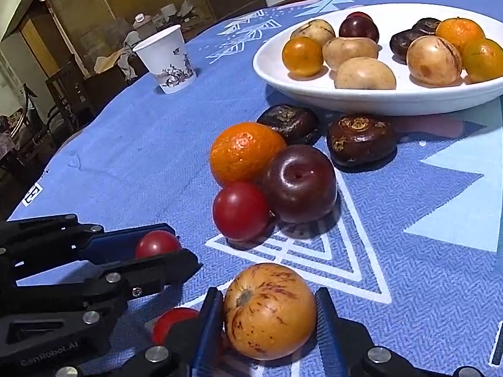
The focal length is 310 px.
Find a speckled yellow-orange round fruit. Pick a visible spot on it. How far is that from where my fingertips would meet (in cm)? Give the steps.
Where the fingertips would meet: pixel (271, 304), depth ≈ 12.9 cm
Speckled yellow-orange round fruit: pixel (270, 310), depth ≈ 10.4 cm
Forward = object depth - fingertip depth = 10.4 - 12.9 = -2.5 cm
Right of the fingertips ≈ -0.1 cm
Down from the fingertips ≈ -0.5 cm
Straight-line distance = √(forward² + right² + down²) = √((-2.5)² + (-0.1)² + (-0.5)²) = 2.6 cm
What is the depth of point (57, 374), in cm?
6.1
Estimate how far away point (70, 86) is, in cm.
151.3
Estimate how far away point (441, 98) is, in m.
0.15
